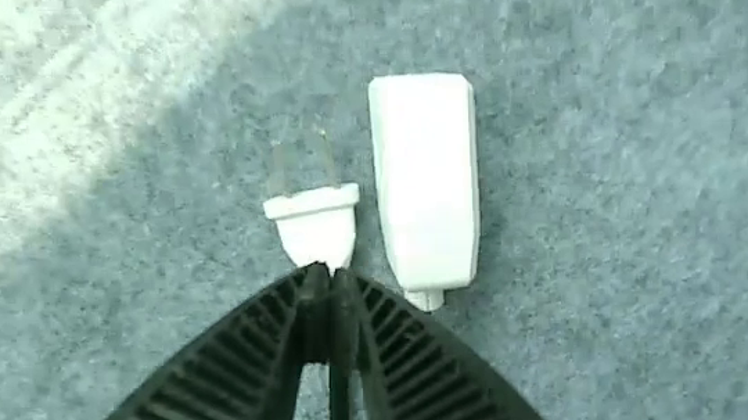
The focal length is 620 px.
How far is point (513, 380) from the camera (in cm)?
18.5
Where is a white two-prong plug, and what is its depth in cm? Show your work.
Position in the image: (315, 221)
Endpoints: (269, 198), (355, 204)
Apparent size = √((355 − 269)² + (204 − 198)²) = 86 px
Actual size ≈ 2.3 cm
Depth = focal length × actual size ÷ apparent size = 620 × 2.3 ÷ 86 = 16.6 cm
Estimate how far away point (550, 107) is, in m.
0.173
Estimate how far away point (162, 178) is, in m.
0.167
